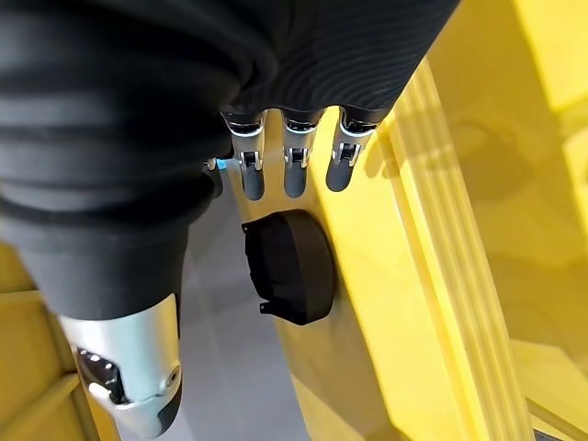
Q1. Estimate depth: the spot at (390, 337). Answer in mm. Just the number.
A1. 233

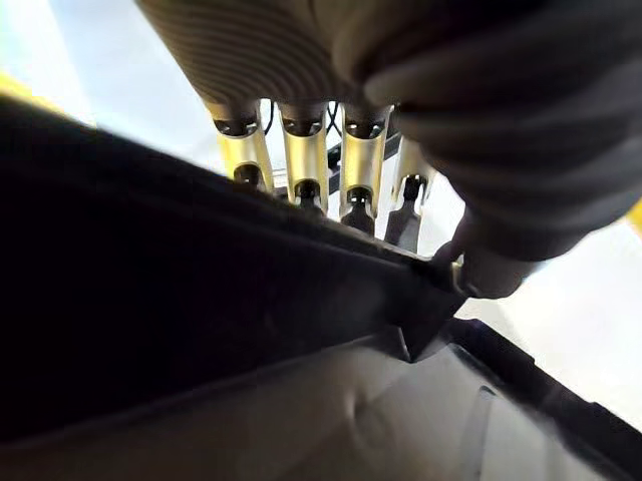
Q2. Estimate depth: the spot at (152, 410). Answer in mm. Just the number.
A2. 63

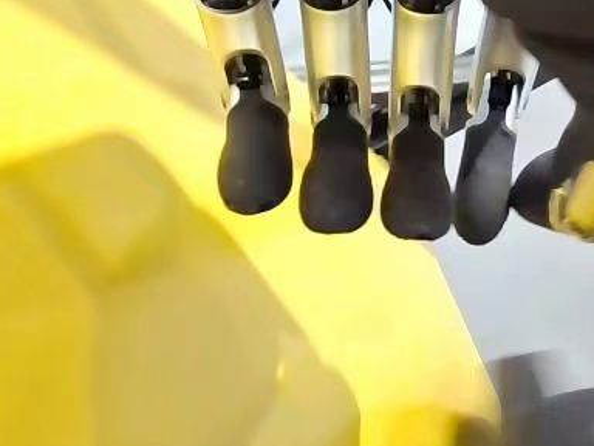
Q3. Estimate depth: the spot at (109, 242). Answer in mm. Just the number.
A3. 155

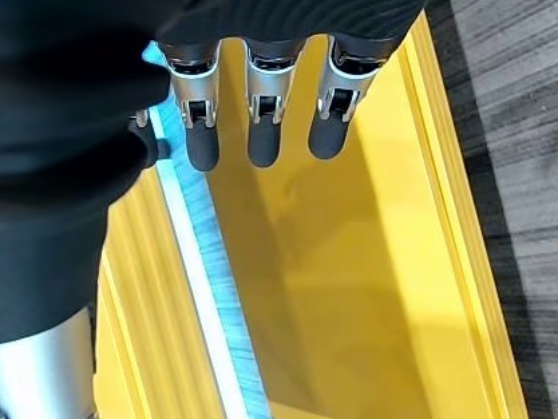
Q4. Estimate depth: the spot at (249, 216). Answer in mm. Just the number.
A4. 640

